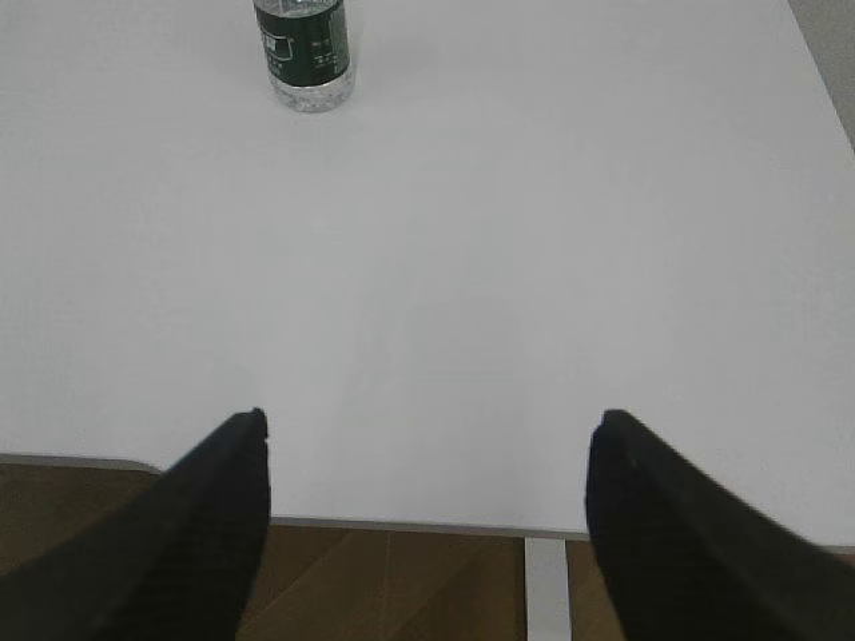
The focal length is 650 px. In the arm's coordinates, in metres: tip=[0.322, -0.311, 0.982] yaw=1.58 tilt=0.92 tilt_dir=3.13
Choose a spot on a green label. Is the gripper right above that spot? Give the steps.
Green label: pixel (307, 52)
Going straight down, the gripper lands at: (396, 623)
Offset right in the picture ≈ -0.064 m
Offset up in the picture ≈ 0.312 m
Picture right, in the arm's axes = (cos(yaw), sin(yaw)) = (cos(1.58), sin(1.58)) = (-0.009, 1.000)
Picture up, in the arm's axes = (-sin(yaw), cos(yaw)) = (-1.000, -0.009)
Move = offset right × picture right + offset up × picture up = -0.064 × (-0.009, 1.000) + 0.312 × (-1.000, -0.009) = (-0.311, -0.067) m
Target = tip + move = (0.322, -0.311) + (-0.311, -0.067) = (0.011, -0.378) m
Length of the move = √((-0.311)² + (-0.067)²) = 0.318 m
Lined up (within 0.02 m)? 0.318 ≥ 0.02, so no
